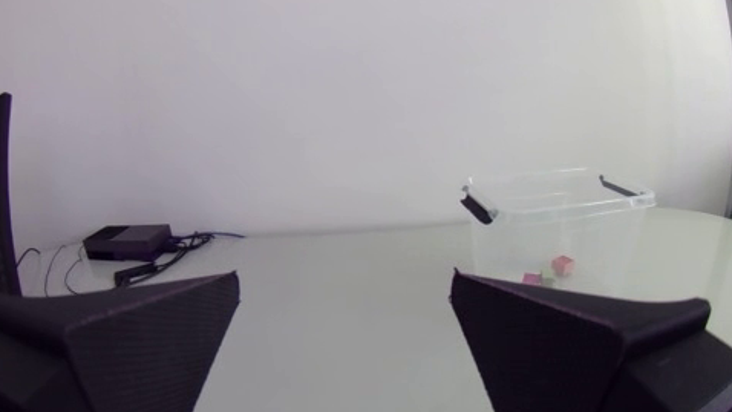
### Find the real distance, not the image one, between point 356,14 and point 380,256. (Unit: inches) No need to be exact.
Approximately 21 inches.

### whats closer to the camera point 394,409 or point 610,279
Point 394,409.

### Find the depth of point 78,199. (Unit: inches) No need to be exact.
Approximately 32 inches.

